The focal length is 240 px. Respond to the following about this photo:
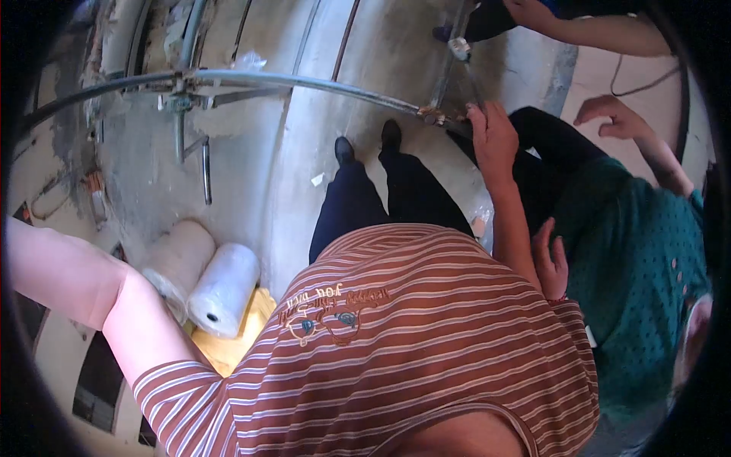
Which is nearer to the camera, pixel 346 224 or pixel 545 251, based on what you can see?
pixel 545 251

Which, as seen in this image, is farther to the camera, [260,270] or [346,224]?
[260,270]

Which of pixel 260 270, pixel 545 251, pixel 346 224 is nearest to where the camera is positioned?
pixel 545 251

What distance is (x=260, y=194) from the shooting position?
1599 millimetres

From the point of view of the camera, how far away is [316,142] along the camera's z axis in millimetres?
1292

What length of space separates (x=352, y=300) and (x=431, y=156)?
1068 millimetres

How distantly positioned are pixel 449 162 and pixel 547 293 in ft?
3.162

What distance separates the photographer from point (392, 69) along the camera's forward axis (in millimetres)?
952

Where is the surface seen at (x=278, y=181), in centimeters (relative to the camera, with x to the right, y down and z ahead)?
(-57.2, -28.2, 147.0)

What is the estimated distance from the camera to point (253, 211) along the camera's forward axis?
1677 mm

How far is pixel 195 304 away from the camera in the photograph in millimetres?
1309

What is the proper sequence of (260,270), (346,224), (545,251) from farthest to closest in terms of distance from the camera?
(260,270), (346,224), (545,251)

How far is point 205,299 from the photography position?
1.293 m

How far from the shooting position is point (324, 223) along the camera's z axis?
581 millimetres

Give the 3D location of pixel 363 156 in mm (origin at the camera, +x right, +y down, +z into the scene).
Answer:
(-5, -338, 1150)

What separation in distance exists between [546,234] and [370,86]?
1076mm

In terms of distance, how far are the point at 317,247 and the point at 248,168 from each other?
1263 millimetres

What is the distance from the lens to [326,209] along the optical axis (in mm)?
616

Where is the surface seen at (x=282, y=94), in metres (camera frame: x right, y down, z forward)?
(-0.488, -0.764, 1.172)

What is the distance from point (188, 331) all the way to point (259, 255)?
94.0cm

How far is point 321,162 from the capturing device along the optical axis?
1.374m

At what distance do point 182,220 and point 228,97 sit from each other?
1185mm
